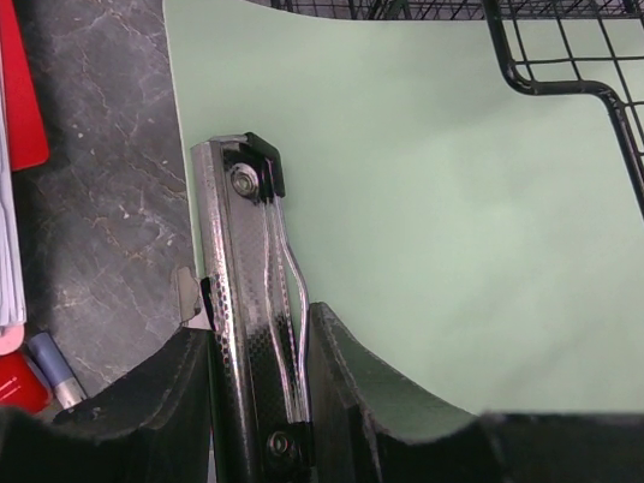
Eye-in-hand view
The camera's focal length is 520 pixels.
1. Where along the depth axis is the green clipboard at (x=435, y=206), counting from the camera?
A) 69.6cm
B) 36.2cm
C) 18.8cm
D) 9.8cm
C
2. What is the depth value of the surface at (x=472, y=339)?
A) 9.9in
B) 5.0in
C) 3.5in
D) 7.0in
D
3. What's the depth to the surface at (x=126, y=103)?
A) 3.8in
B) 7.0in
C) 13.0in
C
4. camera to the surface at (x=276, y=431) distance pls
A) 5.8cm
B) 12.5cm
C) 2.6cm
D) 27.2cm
B
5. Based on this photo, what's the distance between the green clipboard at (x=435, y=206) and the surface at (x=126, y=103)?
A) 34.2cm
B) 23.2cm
B
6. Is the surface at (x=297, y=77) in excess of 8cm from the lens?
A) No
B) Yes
B
